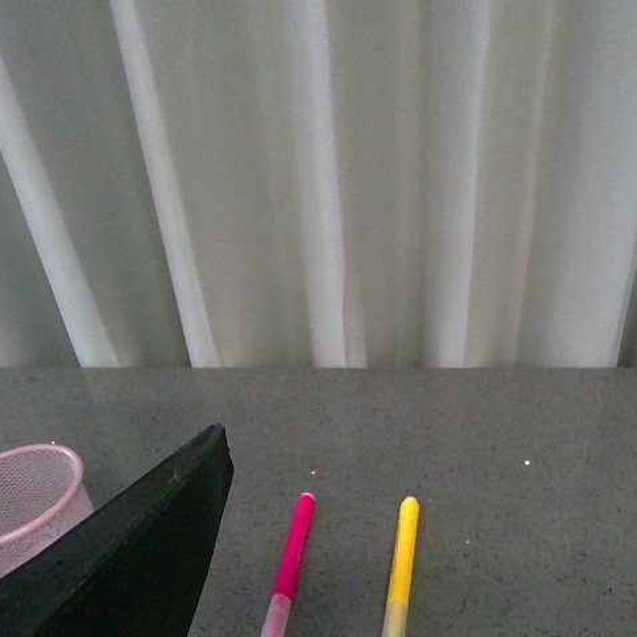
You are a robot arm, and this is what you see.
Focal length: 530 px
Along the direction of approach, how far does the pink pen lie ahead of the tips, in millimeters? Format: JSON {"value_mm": 225}
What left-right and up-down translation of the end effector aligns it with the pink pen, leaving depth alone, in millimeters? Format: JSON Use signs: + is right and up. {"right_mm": -84, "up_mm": -286}
